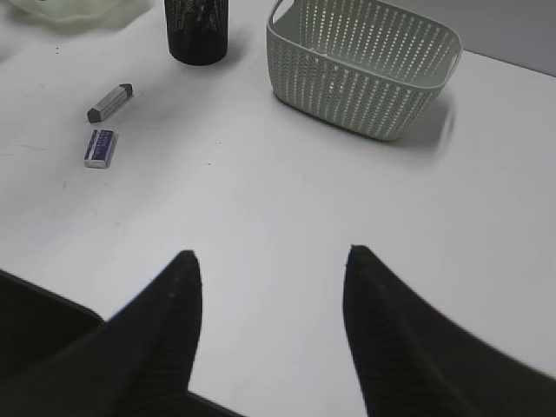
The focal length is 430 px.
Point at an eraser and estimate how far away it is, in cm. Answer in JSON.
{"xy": [102, 139], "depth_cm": 44.1}
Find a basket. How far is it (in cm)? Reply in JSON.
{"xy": [369, 43], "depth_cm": 55.7}
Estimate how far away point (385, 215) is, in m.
0.431
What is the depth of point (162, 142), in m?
0.461
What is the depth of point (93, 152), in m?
0.429
